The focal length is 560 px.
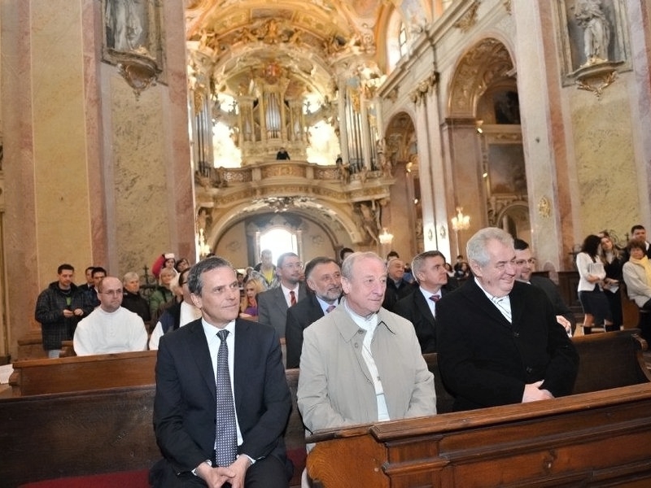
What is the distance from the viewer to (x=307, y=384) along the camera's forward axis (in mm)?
2729

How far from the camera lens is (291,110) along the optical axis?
24.8 metres

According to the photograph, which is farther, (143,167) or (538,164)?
(538,164)

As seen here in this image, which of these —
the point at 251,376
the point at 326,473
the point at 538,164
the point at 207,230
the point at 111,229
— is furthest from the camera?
the point at 207,230

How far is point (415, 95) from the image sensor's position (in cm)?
1771

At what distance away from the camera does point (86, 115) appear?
8086mm

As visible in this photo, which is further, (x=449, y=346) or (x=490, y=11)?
(x=490, y=11)

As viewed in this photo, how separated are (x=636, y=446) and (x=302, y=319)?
2307 mm

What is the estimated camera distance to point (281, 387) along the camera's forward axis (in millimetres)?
2770

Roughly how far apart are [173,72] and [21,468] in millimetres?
8020

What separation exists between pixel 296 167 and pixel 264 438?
65.9 ft

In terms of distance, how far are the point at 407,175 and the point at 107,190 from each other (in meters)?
15.8

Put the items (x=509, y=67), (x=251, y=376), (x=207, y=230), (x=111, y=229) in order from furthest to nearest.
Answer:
(x=207, y=230)
(x=509, y=67)
(x=111, y=229)
(x=251, y=376)

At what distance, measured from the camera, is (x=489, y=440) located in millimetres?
2096

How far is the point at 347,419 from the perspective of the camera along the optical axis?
2.69 m

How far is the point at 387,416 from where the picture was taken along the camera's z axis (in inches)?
108

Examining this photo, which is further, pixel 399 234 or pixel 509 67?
pixel 399 234

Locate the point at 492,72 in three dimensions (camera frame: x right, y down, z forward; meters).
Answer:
(4.75, -4.87, 16.02)

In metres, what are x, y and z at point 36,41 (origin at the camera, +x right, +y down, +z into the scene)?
(-4.12, -2.89, 8.05)

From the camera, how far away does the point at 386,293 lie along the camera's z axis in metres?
6.08

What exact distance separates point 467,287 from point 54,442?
235 centimetres

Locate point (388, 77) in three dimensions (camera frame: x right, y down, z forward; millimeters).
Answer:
(2258, -5956, 20198)

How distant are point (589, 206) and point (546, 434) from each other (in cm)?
985
